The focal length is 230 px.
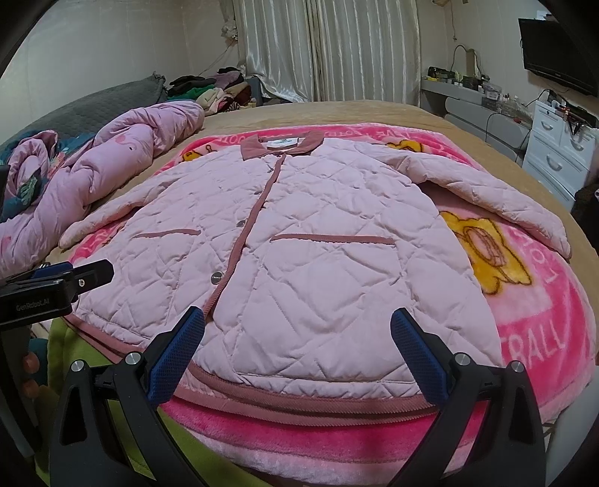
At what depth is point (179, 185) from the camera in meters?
0.475

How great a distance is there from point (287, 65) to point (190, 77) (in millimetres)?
1151

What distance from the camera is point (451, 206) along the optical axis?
33.8cm

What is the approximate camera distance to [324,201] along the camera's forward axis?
33.9cm

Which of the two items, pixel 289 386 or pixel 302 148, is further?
pixel 302 148

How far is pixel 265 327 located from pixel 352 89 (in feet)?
9.476

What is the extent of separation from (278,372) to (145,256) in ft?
0.764

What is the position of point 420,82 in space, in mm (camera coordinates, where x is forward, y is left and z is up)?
(1990, -1497, 2010)

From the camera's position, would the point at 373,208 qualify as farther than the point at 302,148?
No

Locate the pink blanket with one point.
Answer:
[531,318]

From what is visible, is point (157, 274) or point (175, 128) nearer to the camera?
point (157, 274)

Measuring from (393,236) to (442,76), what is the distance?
299.3 centimetres

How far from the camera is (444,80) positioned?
1.773m

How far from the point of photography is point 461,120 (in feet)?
4.910

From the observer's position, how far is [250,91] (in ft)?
7.072

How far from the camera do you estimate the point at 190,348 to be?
3.57 inches

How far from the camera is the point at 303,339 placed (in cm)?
16.3

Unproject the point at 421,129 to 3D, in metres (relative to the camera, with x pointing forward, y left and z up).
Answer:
(0.758, -0.508, 0.482)
